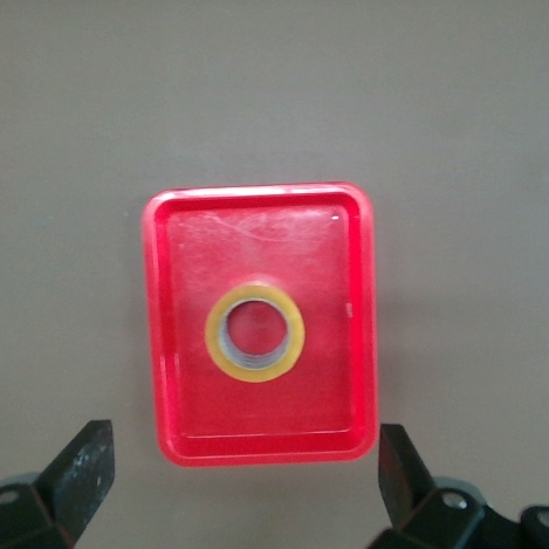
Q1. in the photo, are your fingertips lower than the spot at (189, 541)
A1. No.

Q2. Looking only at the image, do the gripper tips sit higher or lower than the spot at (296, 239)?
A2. Lower.

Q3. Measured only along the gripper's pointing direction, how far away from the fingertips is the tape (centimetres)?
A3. 34.3 cm.

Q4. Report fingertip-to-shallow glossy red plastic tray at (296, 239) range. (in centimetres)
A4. 40.2 cm.

